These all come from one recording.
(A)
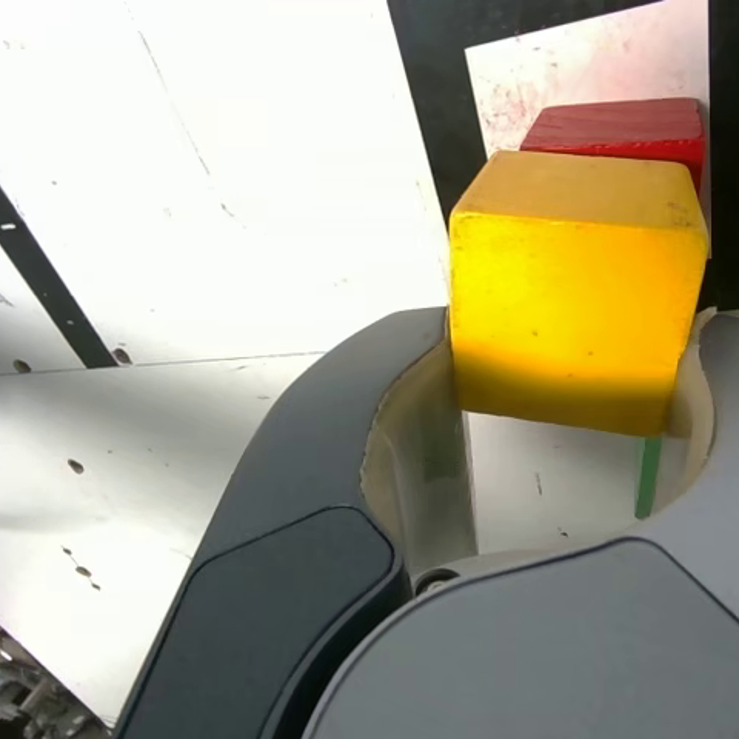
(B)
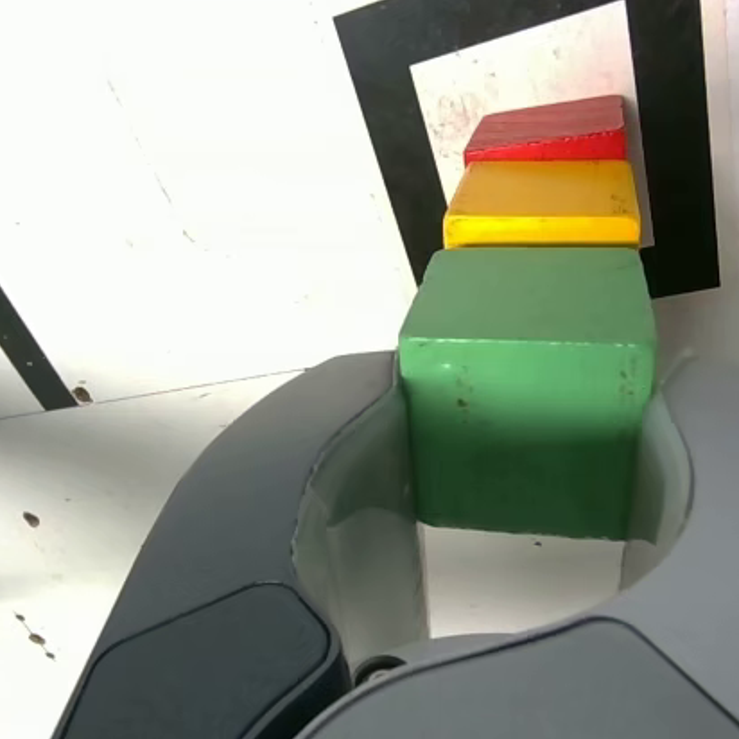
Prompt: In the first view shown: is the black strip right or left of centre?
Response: left

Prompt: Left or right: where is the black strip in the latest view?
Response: left

